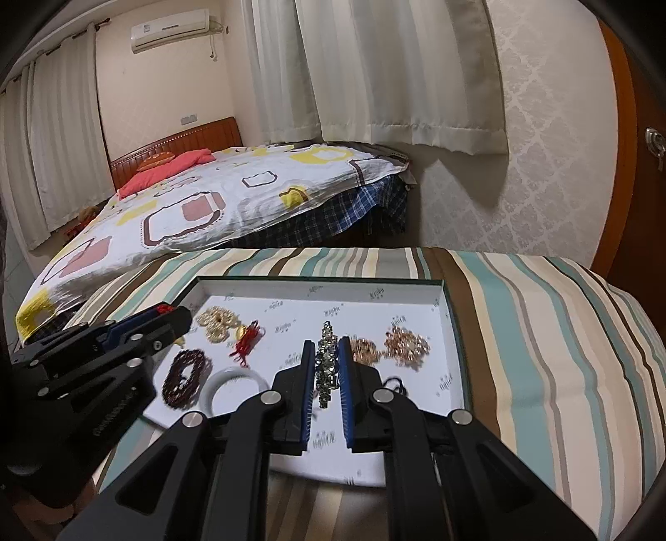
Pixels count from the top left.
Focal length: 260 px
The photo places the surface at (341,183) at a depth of 0.748m.
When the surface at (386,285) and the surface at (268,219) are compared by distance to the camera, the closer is the surface at (386,285).
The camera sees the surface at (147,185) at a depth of 1.551m.
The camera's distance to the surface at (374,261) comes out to 0.372m.
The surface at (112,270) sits 0.480m from the camera.
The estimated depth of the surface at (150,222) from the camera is 0.621m.
